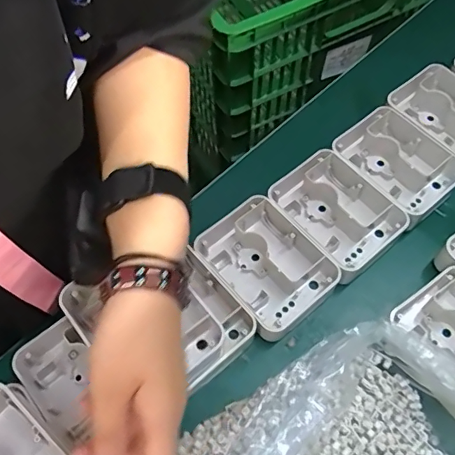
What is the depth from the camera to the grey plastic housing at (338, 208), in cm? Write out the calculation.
Edge pixels: (301, 163), (378, 256)
True size across the line of sight ≈ 13.3 cm
Size in pixels = √((378 − 301)² + (256 − 163)²) = 121 px
Focal length ≈ 470 px
Distance from the camera = focal length × true size / size in pixels = 470 × 13.3 / 121 = 51.7 cm
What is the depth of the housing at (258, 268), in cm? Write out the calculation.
Edge pixels: (231, 211), (308, 313)
True size across the line of sight ≈ 13.4 cm
Size in pixels = √((308 − 231)² + (313 − 211)²) = 128 px
Distance from the camera = focal length × true size / size in pixels = 470 × 13.4 / 128 = 49.2 cm
